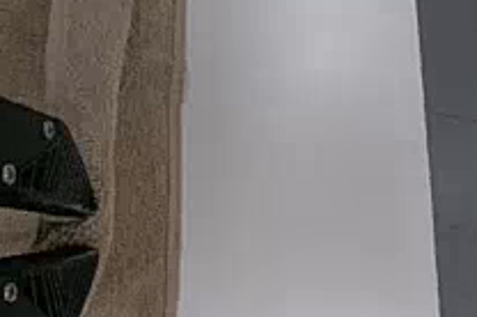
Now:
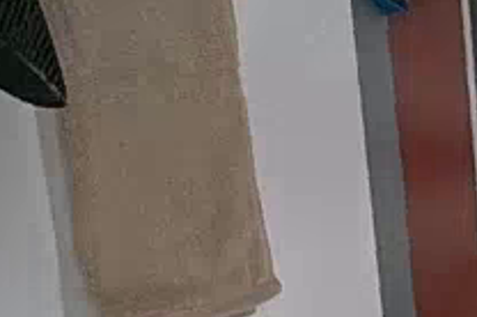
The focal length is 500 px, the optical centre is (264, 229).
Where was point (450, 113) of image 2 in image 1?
out of view
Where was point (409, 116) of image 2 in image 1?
out of view
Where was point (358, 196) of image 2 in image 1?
[414, 276]
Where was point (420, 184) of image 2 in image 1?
out of view
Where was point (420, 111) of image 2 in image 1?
out of view
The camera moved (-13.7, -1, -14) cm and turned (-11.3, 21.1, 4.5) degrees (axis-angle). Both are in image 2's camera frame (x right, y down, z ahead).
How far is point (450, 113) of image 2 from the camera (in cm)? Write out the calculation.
Match in image 1: out of view, so can't triangulate
Depth by eye ≈ 261.7 cm
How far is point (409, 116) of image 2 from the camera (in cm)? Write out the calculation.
Match in image 1: out of view, so can't triangulate
Depth by eye ≈ 229.7 cm
